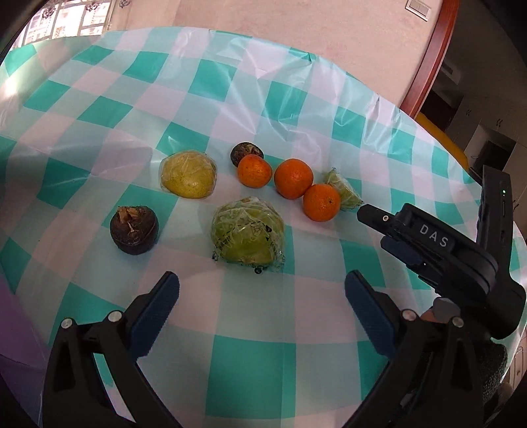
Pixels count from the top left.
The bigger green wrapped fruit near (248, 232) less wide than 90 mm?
Yes

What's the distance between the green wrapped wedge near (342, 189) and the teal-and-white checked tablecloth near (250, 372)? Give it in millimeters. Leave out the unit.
199

